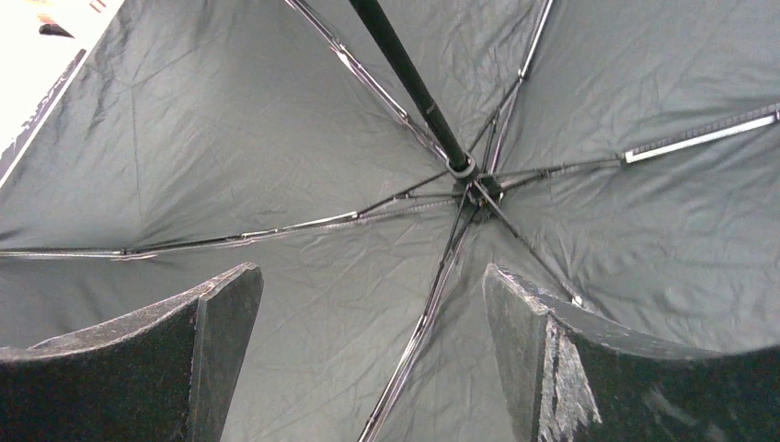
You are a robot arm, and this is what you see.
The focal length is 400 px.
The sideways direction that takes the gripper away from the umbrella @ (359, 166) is right.
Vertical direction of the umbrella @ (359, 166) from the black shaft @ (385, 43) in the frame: down
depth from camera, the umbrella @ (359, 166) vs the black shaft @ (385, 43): farther
